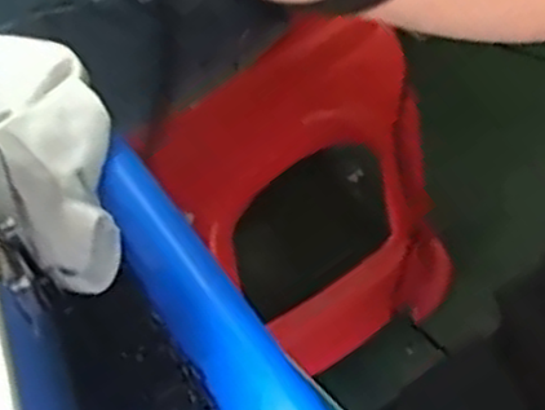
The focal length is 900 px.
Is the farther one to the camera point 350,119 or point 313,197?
point 313,197

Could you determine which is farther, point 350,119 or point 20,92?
point 350,119

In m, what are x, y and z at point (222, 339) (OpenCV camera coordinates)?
(-0.015, 0.041, 0.280)

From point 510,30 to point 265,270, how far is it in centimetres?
94.6

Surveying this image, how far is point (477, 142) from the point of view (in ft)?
4.100

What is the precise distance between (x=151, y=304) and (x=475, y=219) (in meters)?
1.010

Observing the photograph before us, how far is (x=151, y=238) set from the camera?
300 mm

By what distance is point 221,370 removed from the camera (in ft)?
0.906

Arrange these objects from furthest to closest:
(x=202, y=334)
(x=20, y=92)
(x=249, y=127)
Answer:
(x=249, y=127) → (x=20, y=92) → (x=202, y=334)

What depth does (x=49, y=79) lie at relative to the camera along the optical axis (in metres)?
0.315

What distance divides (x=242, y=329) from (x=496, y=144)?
1033 mm

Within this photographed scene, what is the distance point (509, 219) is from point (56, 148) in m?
1.027

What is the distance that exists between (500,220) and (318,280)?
0.269 m

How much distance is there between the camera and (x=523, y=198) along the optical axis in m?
1.248

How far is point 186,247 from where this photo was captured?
0.297 meters

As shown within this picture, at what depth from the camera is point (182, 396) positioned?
0.273 m

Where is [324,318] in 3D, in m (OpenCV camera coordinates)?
(0.055, 0.118, 0.937)

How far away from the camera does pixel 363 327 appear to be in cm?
97.6

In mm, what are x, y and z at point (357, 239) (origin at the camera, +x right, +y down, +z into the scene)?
(121, 50, 1279)

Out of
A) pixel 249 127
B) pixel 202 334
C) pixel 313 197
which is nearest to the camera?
pixel 202 334

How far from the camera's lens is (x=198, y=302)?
288 mm

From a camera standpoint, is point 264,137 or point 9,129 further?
point 264,137

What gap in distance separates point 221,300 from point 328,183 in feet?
3.191
